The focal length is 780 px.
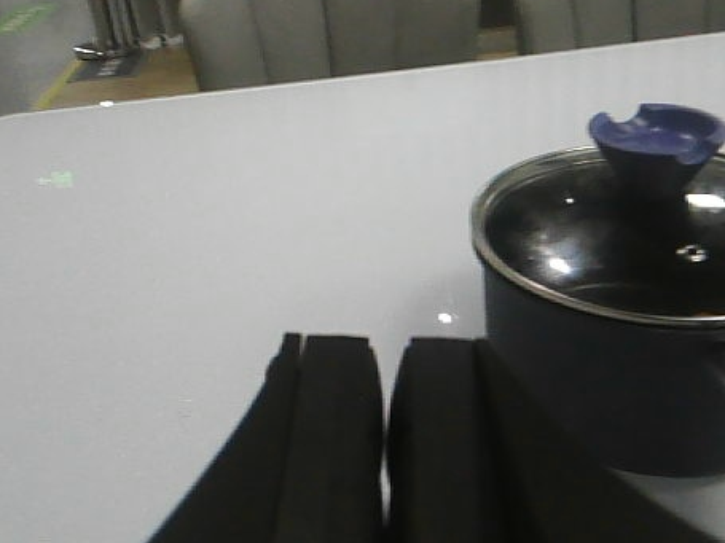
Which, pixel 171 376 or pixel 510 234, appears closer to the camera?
pixel 510 234

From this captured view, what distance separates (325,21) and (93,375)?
0.996 metres

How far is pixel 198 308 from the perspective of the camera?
511 millimetres

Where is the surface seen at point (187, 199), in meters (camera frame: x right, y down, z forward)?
(-0.144, -0.059, 0.648)

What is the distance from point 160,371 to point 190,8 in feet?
2.886

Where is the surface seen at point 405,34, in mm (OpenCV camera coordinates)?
(72, -401, 1291)

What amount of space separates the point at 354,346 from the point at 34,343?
435 mm

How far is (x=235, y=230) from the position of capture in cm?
59.7

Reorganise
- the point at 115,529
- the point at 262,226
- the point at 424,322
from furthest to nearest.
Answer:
the point at 262,226, the point at 424,322, the point at 115,529

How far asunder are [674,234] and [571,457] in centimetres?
27.7

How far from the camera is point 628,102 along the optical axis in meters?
0.740

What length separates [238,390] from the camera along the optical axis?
1.430 feet

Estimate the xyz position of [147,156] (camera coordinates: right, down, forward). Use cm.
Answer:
(-20.1, -10.8, 73.4)

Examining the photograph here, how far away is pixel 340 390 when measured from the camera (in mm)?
99

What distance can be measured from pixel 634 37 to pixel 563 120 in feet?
2.414

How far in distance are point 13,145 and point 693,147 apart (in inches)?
26.39

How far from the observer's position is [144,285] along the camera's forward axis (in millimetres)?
540

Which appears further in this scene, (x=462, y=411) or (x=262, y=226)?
(x=262, y=226)

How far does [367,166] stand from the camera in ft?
2.205

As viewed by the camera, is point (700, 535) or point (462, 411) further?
point (462, 411)

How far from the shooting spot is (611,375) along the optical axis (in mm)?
323

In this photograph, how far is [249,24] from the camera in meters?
1.262

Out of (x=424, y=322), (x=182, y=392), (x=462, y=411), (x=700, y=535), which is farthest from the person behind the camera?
(x=424, y=322)
